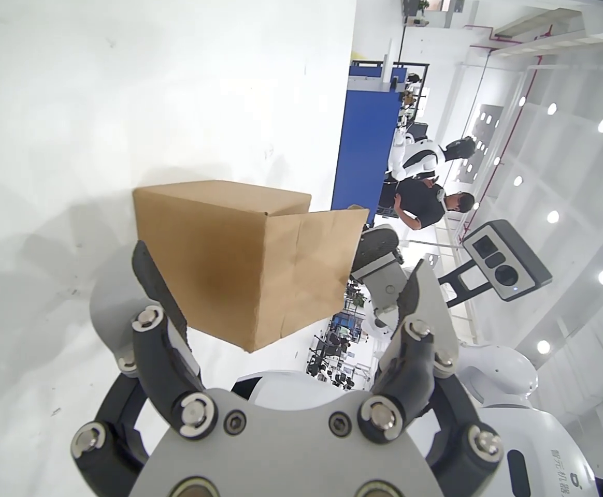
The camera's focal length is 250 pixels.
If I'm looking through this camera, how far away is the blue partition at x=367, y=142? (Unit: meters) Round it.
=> 1.09 meters
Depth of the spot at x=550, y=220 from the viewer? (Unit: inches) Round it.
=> 202 inches
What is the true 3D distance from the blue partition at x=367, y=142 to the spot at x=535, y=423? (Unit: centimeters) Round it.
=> 103 centimeters
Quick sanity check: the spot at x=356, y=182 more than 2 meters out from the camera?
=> No
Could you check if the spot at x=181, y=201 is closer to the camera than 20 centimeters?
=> Yes
